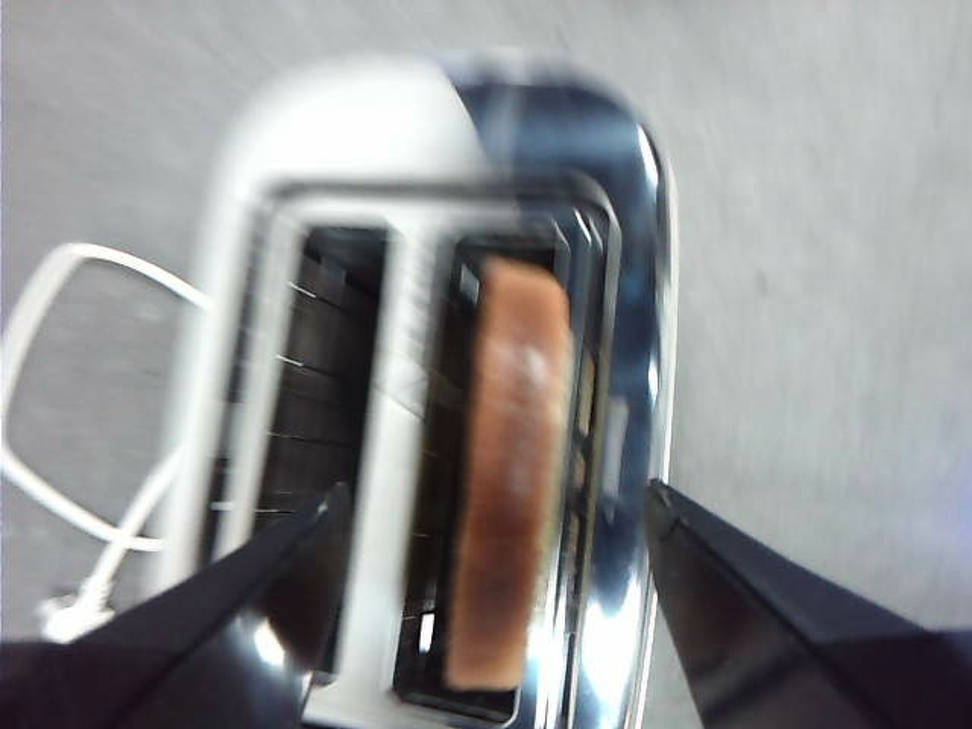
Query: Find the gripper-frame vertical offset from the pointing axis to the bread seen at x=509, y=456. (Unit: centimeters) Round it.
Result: 2 centimeters down
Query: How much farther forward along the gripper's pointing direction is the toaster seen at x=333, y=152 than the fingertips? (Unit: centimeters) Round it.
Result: 14 centimeters
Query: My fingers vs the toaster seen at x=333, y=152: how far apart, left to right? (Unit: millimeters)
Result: 57 millimeters to the left
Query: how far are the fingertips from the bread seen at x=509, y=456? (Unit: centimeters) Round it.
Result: 6 centimeters
